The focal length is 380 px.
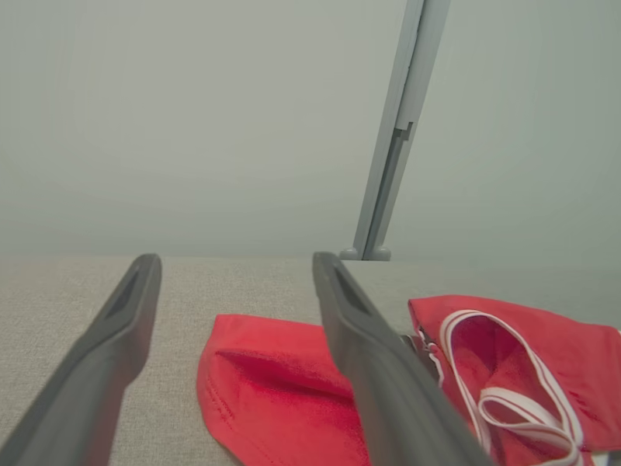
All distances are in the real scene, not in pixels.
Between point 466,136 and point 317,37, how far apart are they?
0.35 metres

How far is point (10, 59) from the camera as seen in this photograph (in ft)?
1.70

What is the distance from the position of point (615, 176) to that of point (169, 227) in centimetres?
94.8

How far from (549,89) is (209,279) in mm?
742

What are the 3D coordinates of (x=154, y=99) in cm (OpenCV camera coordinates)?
(-26.1, -22.7, 60.8)

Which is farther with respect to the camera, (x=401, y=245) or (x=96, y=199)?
(x=401, y=245)

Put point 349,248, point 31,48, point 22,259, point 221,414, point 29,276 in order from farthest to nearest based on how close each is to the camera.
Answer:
point 349,248
point 31,48
point 22,259
point 29,276
point 221,414

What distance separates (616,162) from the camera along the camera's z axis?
893 millimetres

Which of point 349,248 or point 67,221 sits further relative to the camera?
point 349,248

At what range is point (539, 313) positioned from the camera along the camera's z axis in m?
0.32

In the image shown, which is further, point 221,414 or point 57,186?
point 57,186

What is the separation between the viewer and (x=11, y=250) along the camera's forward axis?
2.105 ft

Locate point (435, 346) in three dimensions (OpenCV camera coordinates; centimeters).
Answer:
(8.6, 8.0, 28.5)

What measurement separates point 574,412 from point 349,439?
5.49 inches

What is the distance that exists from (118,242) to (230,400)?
0.55 meters

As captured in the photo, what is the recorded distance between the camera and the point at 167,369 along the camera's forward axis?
28.0 cm

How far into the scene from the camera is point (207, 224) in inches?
28.79

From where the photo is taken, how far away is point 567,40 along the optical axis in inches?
29.47

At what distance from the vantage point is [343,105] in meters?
0.70

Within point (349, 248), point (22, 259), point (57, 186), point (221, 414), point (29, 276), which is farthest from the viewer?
point (349, 248)

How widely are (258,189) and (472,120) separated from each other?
16.75 inches

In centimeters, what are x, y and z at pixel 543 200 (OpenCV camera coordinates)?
(49.4, -6.9, 89.9)

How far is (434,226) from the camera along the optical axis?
873 millimetres
